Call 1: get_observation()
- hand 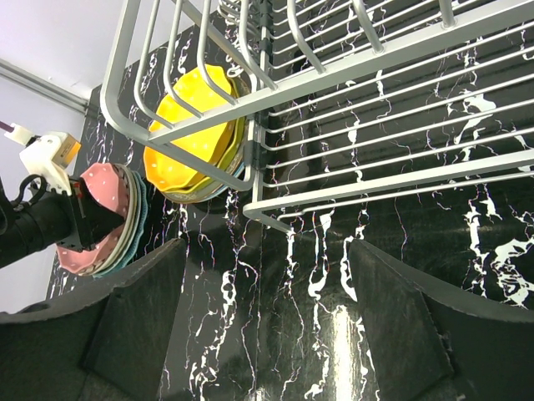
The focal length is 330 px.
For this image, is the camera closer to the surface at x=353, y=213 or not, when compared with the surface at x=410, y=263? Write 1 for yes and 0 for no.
0

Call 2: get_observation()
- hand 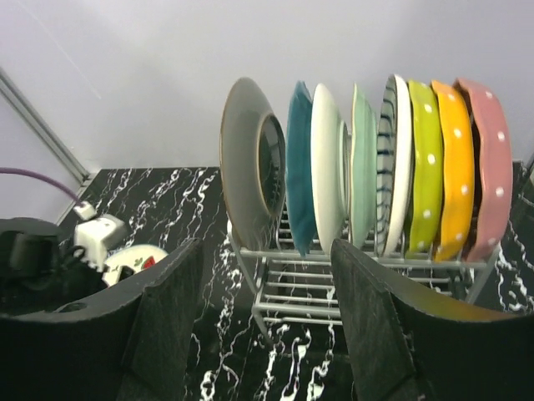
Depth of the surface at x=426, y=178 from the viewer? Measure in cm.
28.0 centimeters

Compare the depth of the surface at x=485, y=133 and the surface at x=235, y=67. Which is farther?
The surface at x=235, y=67

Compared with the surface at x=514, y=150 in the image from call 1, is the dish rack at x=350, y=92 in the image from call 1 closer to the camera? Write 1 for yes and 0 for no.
0

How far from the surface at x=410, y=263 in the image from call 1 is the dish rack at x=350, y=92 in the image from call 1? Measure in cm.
21.6 centimeters

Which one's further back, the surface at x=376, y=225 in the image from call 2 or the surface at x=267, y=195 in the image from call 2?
The surface at x=267, y=195 in the image from call 2

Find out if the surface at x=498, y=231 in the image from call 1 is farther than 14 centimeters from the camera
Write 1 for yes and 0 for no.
1

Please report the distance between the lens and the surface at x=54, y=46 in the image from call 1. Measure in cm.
73.0 centimeters

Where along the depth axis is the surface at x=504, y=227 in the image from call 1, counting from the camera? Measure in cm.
27.6 centimeters

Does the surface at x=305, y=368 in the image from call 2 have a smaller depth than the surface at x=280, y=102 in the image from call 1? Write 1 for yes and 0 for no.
0

